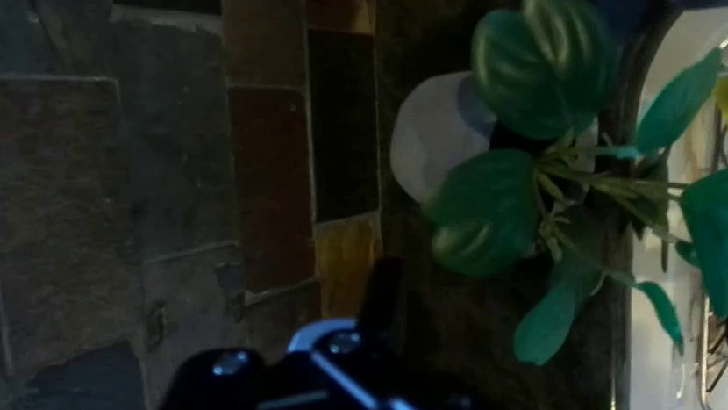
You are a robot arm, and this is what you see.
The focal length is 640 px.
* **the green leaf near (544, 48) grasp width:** 2 inches
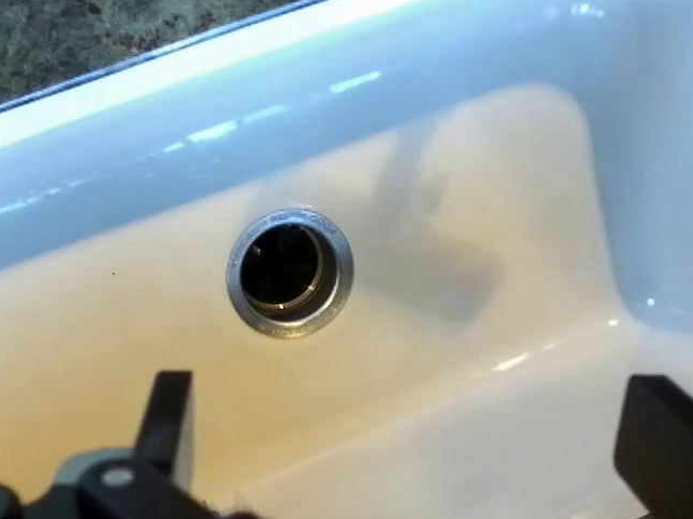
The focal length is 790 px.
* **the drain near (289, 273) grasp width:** 4 inches
